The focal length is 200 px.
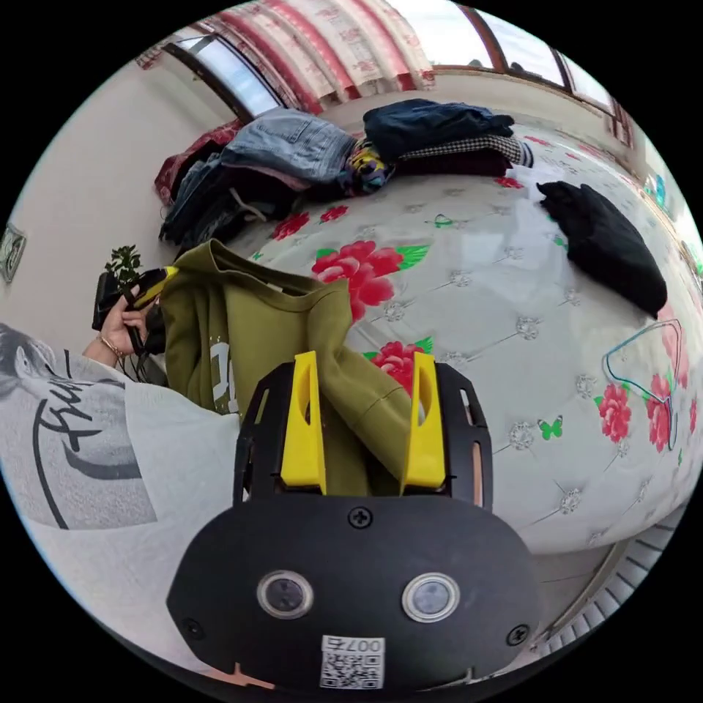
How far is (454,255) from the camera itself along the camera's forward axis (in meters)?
0.28

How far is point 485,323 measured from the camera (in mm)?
231

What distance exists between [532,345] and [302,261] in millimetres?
459

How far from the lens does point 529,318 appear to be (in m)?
0.21

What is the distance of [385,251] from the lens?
0.34 meters

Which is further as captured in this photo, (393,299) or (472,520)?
(393,299)

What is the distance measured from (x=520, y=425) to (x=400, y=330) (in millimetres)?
195

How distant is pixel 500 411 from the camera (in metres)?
0.19

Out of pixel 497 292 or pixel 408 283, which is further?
pixel 408 283

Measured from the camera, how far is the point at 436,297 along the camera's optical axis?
27.2cm

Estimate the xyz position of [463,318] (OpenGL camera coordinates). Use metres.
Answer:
(0.148, 0.052, -0.246)

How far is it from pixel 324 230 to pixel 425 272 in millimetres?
301

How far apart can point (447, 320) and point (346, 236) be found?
11.68 inches

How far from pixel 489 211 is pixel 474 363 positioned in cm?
32.6

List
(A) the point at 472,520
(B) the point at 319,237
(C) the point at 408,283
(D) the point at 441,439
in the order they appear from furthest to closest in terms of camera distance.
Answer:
(B) the point at 319,237 > (C) the point at 408,283 > (D) the point at 441,439 > (A) the point at 472,520

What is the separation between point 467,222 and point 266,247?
1.761 feet

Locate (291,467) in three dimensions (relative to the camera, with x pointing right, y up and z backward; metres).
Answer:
(-0.021, -0.037, -0.062)

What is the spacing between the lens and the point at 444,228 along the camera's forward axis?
0.31 meters

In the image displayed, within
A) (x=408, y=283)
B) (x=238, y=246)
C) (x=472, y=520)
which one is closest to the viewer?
(x=472, y=520)

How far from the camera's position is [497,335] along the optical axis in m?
0.22

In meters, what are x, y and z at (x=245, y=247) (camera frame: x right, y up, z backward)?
(-0.377, 0.391, -0.609)

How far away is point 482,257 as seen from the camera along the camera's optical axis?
26.4 centimetres
